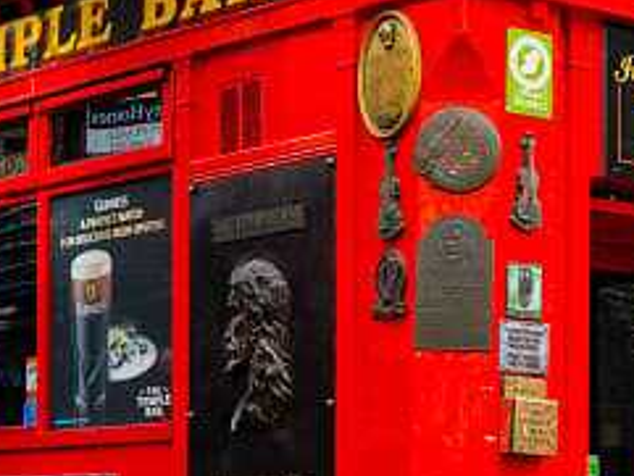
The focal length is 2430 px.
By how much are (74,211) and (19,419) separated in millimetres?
1320

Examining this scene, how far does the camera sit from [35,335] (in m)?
14.2

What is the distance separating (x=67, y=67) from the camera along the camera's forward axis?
45.8 ft

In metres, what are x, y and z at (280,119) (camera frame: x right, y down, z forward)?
(-0.18, -0.59, 12.24)

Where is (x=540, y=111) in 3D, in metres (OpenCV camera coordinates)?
(1.05, -0.60, 11.39)

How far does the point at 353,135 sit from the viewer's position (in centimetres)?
1169

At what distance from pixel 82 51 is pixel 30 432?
220 centimetres

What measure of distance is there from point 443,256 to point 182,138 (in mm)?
2254

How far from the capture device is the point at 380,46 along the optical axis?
11556mm

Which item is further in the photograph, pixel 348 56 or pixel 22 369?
pixel 22 369

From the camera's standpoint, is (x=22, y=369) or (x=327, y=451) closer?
(x=327, y=451)

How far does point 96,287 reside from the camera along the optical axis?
45.0ft

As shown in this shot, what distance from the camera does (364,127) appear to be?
1163 cm

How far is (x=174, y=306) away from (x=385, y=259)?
1885 millimetres

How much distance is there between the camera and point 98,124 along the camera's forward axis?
45.4 ft

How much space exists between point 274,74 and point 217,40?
0.49 meters

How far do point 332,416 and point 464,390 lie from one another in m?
0.75

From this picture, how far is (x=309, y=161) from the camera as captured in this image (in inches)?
471

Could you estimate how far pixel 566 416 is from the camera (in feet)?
37.6

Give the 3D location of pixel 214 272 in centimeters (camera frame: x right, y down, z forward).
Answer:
(-53, 18, 1263)
